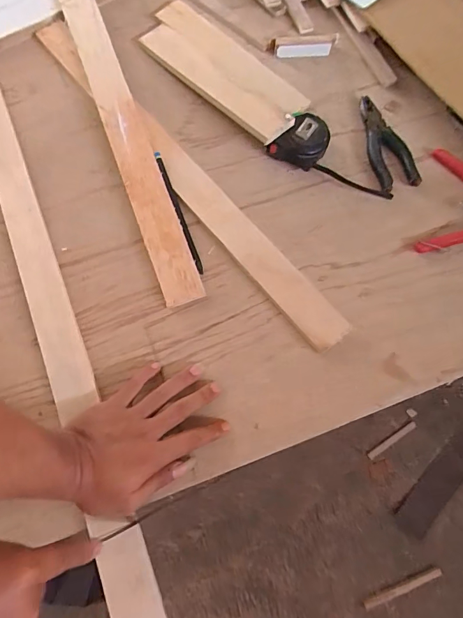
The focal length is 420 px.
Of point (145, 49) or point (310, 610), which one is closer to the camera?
point (145, 49)

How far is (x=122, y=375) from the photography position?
1.561 ft

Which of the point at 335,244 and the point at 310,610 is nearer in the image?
the point at 335,244

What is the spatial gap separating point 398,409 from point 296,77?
959 millimetres

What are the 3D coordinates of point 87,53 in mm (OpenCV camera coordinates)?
(-193, -342, 567)

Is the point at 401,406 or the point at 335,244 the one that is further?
the point at 401,406

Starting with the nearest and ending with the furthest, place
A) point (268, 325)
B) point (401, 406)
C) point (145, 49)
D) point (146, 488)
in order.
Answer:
1. point (146, 488)
2. point (268, 325)
3. point (145, 49)
4. point (401, 406)

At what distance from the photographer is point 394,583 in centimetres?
108.6

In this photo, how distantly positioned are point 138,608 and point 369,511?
914 millimetres

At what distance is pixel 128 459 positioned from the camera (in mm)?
403

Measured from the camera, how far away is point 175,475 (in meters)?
0.438

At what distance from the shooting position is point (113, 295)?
0.506 m

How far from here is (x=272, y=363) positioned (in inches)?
19.19

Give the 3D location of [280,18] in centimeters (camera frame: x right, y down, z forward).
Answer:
(7.3, -43.3, 63.3)

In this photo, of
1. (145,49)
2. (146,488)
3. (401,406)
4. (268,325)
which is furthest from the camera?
(401,406)

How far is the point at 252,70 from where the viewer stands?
0.589m

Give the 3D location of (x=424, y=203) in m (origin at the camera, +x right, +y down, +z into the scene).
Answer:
(0.251, -0.136, 0.551)

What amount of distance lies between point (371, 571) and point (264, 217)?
104.0 centimetres

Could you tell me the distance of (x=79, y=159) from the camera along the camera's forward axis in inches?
21.68

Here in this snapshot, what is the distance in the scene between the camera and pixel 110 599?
1.308 ft

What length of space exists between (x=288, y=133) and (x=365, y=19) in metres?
0.224

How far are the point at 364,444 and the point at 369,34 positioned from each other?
0.987 meters

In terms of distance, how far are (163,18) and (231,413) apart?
572 mm
